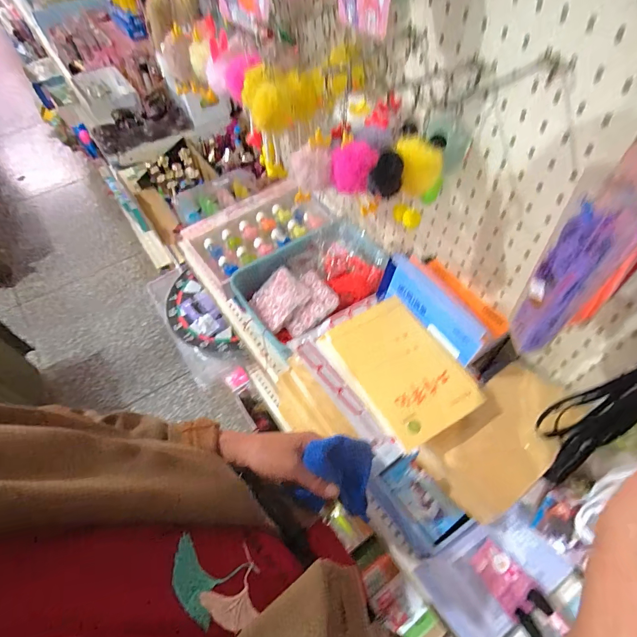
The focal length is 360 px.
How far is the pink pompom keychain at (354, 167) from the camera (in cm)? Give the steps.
Endpoints: (355, 140), (355, 195)
Physical size ≈ 6.6 cm
Apparent size = 195 - 140 = 55 px
Distance = focal length · physical size / apparent size = 360 · 6.6 / 55 = 43.2 cm
